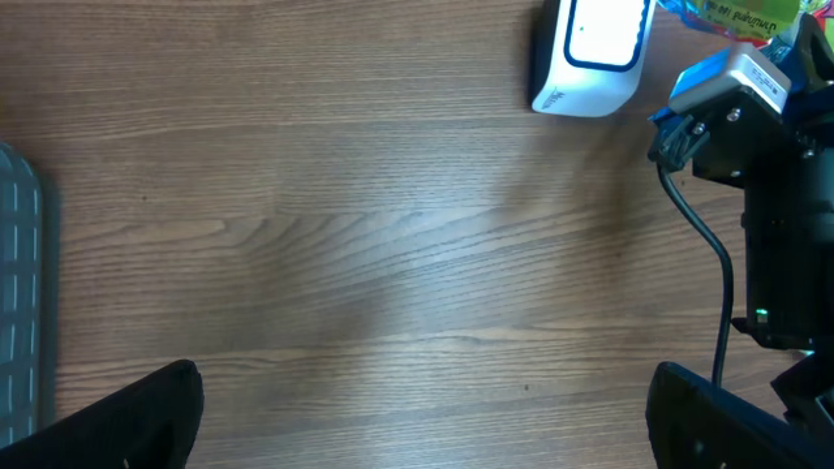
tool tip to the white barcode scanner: 38.5 centimeters
